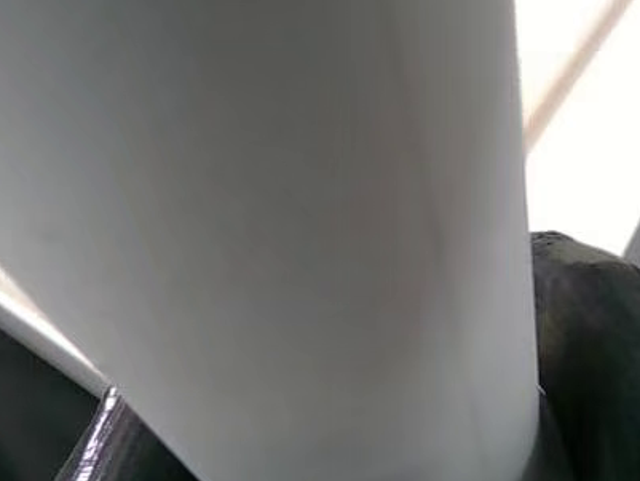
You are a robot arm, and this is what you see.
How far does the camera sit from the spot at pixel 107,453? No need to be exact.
6 cm
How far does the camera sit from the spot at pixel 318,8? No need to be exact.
4 cm
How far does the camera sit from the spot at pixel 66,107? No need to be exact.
4 cm
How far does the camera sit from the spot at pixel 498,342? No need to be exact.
5 cm
